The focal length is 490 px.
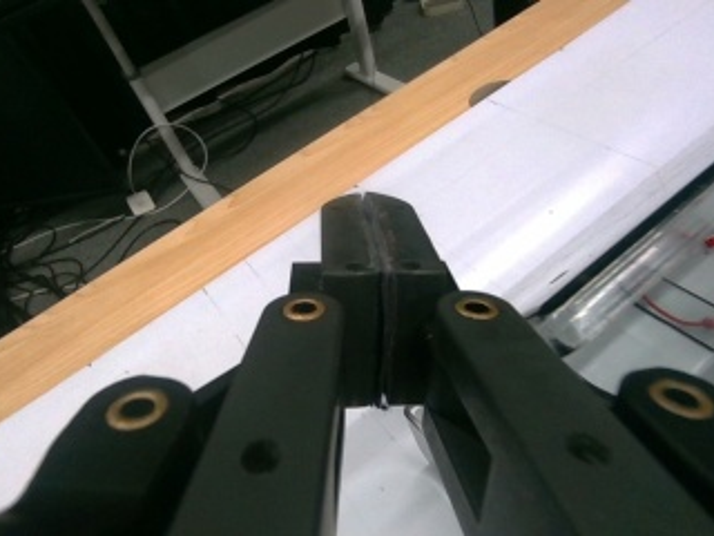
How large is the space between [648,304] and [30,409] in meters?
0.327

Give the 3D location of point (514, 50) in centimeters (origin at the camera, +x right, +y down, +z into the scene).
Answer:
(13.8, -19.1, 43.0)

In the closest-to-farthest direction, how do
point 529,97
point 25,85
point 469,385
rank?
point 469,385
point 529,97
point 25,85

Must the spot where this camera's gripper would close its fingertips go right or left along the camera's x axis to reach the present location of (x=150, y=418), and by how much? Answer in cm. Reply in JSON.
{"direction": "left", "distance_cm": 2.6}

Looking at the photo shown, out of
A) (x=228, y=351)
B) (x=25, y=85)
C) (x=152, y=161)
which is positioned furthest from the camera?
(x=152, y=161)

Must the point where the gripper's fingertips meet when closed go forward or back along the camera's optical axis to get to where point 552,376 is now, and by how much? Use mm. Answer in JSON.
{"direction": "back", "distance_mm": 43}

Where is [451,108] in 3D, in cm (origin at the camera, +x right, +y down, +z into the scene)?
(7.6, -12.9, 39.5)

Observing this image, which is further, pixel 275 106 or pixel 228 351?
pixel 275 106

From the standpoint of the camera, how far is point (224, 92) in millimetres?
1902

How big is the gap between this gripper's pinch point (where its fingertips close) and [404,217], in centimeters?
1.5

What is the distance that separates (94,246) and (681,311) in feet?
5.301

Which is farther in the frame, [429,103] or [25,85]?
[25,85]

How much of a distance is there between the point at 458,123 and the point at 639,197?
131mm

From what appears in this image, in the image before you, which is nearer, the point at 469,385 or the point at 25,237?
the point at 469,385

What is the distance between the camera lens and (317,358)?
0.068 metres

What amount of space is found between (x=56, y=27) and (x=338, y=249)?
1.454 m

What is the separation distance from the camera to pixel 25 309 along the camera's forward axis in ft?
4.512

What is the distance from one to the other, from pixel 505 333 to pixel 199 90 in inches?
63.21

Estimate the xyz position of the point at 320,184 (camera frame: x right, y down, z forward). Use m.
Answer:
(-0.029, -0.064, 0.370)

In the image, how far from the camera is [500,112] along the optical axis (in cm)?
34.5

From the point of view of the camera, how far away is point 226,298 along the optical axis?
0.952ft

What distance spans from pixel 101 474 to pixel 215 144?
180.5 cm

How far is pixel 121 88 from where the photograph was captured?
1354 millimetres

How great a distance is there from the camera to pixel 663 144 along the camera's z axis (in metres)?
0.290

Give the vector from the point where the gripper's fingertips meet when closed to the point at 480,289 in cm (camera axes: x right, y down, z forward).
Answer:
(6.3, 1.5, 14.4)

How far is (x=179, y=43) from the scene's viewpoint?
1.387 metres

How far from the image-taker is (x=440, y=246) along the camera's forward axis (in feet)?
0.911
